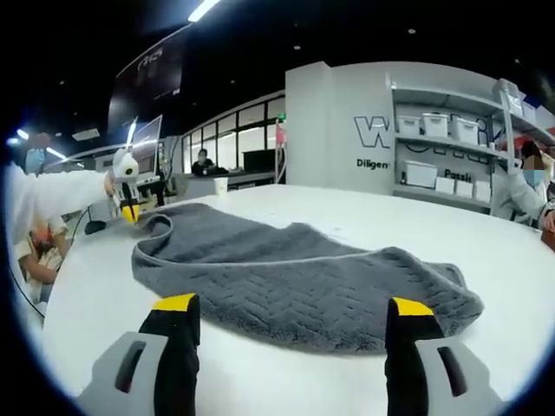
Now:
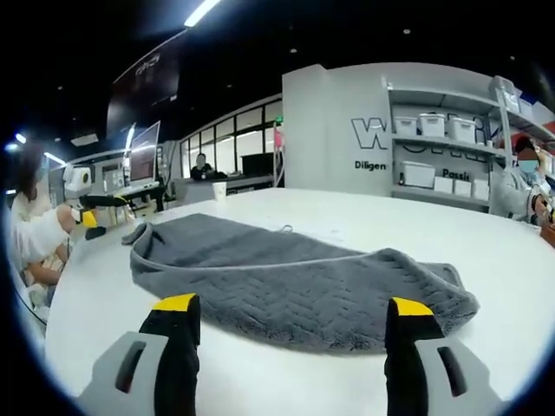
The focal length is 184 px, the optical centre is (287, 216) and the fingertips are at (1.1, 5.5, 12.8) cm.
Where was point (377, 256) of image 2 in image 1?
[381, 255]
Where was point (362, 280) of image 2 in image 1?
[367, 279]
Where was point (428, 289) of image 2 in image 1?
[433, 289]
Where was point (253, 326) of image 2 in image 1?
[255, 325]
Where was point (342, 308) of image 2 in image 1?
[347, 307]
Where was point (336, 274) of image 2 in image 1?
[340, 272]
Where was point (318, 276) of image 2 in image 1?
[322, 273]
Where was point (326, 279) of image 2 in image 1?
[330, 277]
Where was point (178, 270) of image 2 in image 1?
[179, 266]
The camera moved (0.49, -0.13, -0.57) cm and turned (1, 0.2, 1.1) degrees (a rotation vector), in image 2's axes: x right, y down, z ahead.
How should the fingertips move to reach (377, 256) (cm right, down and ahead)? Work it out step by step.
Same point in image 1: (381, 255)
Lens distortion: too large to triangulate
Depth ≈ 24.5 cm
Right of the camera ≈ 13.3 cm
Down from the camera ≈ 6.0 cm
Offset = (right, down, depth) - fingertips = (13.3, 6.0, 24.5) - (1.1, 5.5, 12.8) = (12.2, 0.5, 11.7) cm
If I closed now, would that point be between the fingertips? no
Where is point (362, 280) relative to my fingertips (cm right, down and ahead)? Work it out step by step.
Same point in image 1: (367, 279)
Lens distortion: too large to triangulate
Depth ≈ 20.5 cm
Right of the camera ≈ 9.3 cm
Down from the camera ≈ 8.0 cm
Offset = (right, down, depth) - fingertips = (9.3, 8.0, 20.5) - (1.1, 5.5, 12.8) = (8.2, 2.5, 7.7) cm
If I closed now, would that point be between the fingertips? no
